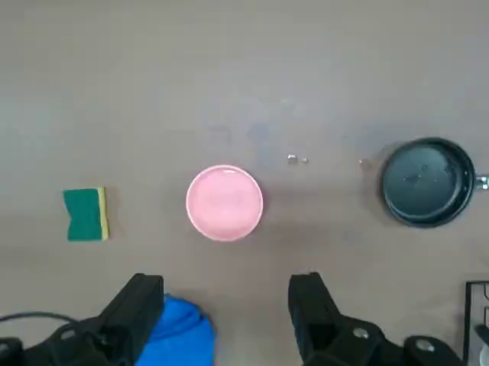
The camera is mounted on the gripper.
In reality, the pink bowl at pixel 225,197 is 14 cm wide.
